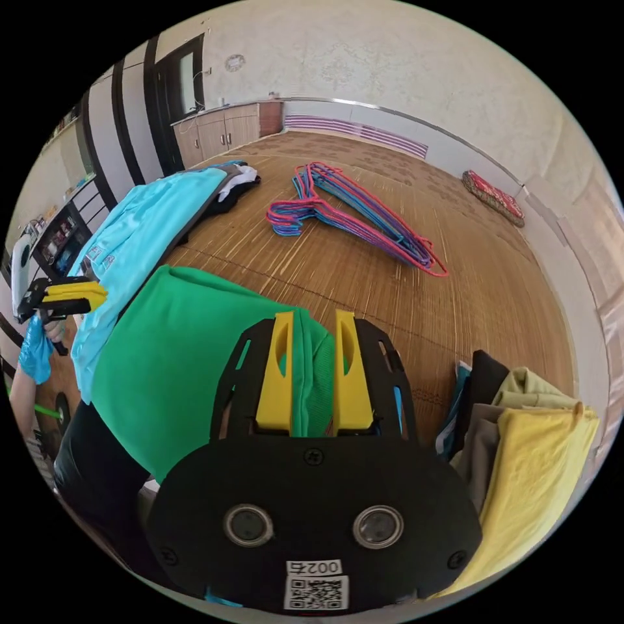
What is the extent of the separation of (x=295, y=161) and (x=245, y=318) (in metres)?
0.762

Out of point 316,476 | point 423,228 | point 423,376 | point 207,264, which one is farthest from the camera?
point 423,228

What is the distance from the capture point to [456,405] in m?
0.196

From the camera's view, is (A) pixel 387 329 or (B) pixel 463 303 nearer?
(A) pixel 387 329

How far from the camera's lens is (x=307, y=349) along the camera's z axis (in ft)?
0.612

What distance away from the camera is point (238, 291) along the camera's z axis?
21.7 cm

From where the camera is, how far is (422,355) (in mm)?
242

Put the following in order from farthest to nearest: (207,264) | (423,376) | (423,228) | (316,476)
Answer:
(423,228) → (207,264) → (423,376) → (316,476)

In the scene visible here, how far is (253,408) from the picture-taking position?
0.205 feet

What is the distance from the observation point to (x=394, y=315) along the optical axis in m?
0.270

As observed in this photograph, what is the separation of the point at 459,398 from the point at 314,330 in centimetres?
23.4

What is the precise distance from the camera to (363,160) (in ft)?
2.258

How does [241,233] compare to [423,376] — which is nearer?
[423,376]

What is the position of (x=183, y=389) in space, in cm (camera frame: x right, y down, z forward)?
(-14.4, 7.9, 16.0)

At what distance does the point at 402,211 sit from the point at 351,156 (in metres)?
0.570

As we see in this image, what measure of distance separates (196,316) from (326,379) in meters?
0.172

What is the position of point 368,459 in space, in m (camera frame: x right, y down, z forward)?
(0.016, 0.043, 0.043)

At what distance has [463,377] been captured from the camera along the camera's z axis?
21.2 cm

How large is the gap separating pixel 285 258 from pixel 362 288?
141 mm

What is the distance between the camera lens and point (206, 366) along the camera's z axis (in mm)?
176

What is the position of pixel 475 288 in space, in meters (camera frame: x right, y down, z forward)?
(0.381, -0.066, 0.329)

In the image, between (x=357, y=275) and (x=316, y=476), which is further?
(x=357, y=275)

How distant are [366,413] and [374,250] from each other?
0.340 meters
